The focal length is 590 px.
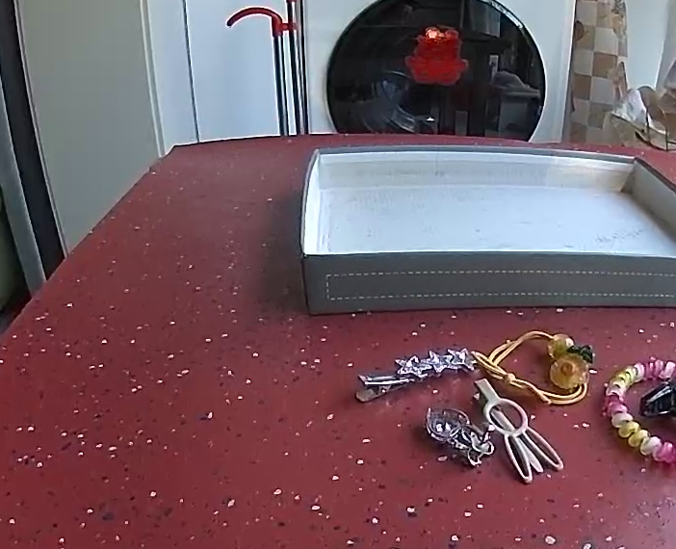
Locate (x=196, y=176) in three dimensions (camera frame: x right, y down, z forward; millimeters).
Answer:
(-139, -101, 579)

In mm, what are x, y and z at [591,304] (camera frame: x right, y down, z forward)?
(148, 13, 327)

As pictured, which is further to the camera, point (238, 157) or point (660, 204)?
point (238, 157)

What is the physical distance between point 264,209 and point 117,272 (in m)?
0.131

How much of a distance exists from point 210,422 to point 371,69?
1.180 meters

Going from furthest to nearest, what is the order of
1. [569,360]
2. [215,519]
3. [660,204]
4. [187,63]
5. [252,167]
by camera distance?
[187,63] > [252,167] > [660,204] > [569,360] > [215,519]

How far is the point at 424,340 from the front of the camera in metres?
0.305

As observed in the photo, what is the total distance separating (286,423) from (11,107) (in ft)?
3.606

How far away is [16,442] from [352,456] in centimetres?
17.2

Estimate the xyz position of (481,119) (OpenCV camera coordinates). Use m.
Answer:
(0.322, -0.375, 1.346)

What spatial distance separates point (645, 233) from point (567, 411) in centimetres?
23.1

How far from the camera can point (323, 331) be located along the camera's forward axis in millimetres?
318

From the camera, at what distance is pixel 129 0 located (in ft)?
3.161

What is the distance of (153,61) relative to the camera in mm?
1037

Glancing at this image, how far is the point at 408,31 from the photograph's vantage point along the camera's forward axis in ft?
4.125

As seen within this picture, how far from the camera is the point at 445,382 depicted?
27.3 centimetres

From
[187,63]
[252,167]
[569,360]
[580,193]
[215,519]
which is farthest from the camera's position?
[187,63]

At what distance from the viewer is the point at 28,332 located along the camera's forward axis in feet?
1.152

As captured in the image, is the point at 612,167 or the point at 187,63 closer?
the point at 612,167

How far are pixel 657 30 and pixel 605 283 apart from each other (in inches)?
53.52

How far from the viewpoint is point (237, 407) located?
268 millimetres

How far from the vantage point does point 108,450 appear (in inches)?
9.85

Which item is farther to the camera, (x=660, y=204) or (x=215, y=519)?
(x=660, y=204)
